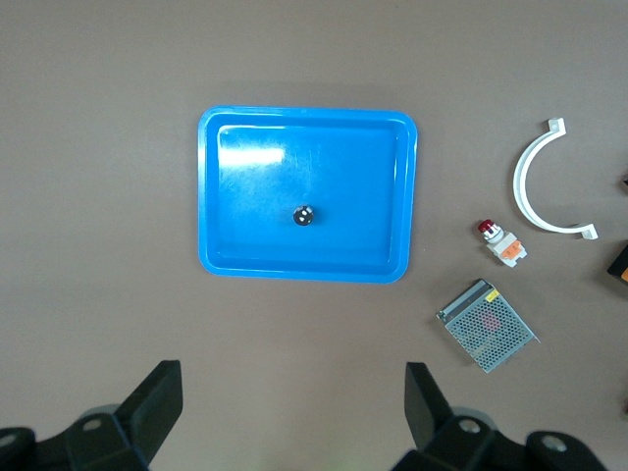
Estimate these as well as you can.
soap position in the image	can't see any soap
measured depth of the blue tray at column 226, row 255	627 mm
